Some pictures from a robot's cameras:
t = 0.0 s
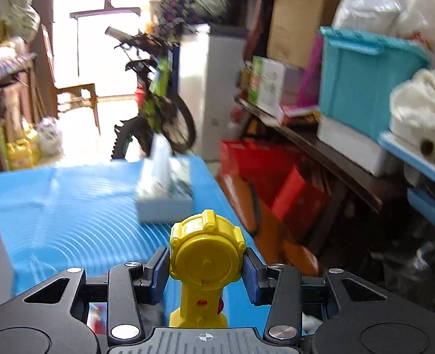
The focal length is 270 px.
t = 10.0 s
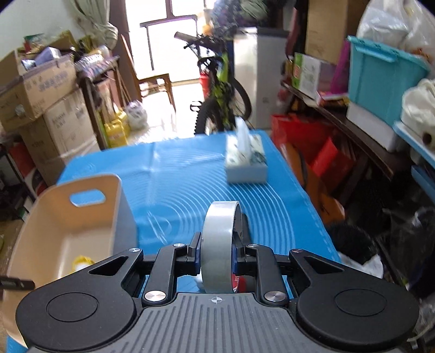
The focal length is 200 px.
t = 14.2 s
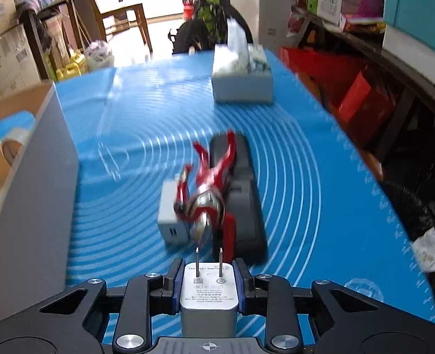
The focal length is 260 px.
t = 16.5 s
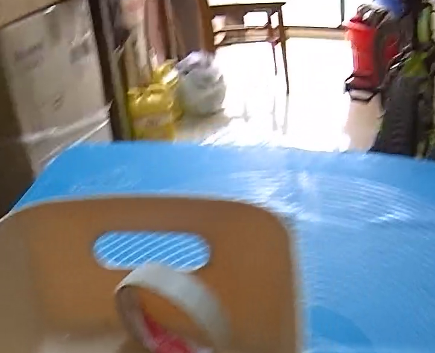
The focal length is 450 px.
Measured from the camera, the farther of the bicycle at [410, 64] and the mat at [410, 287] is the bicycle.
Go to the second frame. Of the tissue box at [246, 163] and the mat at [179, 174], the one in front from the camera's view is the tissue box.
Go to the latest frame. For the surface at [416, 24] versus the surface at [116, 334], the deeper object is the surface at [416, 24].
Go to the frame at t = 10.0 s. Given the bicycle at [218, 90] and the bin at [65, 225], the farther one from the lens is the bicycle.
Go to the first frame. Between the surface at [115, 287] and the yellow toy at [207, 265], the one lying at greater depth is the yellow toy at [207, 265].
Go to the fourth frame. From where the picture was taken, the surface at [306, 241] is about 430 mm away.
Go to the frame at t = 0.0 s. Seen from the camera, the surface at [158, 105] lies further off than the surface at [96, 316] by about 826 mm.
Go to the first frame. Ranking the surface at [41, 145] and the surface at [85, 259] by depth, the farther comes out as the surface at [41, 145].
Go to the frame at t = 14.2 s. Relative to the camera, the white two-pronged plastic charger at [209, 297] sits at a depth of 98 mm.
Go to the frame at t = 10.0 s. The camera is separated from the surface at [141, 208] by 415 mm.
